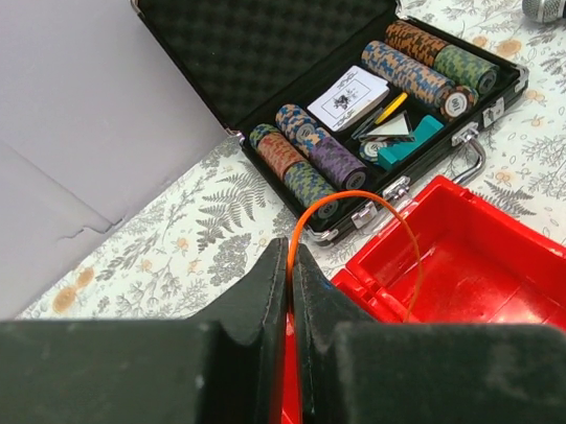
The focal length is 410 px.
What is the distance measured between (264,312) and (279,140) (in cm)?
44.3

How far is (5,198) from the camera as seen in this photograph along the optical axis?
20.33 inches

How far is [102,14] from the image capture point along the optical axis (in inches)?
18.11

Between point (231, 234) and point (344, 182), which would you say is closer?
point (344, 182)

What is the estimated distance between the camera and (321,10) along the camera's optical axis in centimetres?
53.1

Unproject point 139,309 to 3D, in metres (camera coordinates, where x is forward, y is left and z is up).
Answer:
(0.521, 0.179, -0.122)

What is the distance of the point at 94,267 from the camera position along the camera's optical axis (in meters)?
0.593

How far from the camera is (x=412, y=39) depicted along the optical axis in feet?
1.675

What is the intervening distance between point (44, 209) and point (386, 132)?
45.4cm

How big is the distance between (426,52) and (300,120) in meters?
0.175

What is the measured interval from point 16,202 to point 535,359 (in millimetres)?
611

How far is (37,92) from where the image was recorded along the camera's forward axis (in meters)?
0.469

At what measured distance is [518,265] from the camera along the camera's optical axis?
345 millimetres

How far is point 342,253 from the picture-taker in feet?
1.470

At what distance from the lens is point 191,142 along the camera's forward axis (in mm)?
614

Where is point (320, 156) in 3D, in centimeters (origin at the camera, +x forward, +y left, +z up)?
(47.4, -4.4, 6.5)

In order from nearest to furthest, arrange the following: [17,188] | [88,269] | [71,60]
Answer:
[71,60], [17,188], [88,269]

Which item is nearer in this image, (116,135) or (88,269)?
(116,135)

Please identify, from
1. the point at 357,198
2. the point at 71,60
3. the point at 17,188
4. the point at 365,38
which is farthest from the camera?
the point at 365,38

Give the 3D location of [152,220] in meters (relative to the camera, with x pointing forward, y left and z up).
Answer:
(0.597, 0.188, -0.013)

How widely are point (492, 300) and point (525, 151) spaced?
17.0 centimetres

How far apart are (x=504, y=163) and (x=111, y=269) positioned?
1.692 ft

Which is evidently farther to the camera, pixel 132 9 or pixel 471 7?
pixel 471 7
